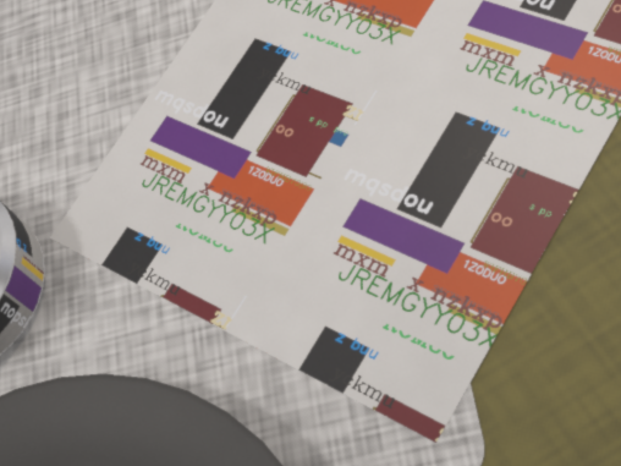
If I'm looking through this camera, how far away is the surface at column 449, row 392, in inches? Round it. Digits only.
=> 17
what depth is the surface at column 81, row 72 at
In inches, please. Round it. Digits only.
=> 22
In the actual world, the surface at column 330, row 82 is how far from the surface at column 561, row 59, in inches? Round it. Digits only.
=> 4
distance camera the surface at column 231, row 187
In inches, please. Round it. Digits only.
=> 20
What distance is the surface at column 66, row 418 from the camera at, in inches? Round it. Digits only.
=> 18
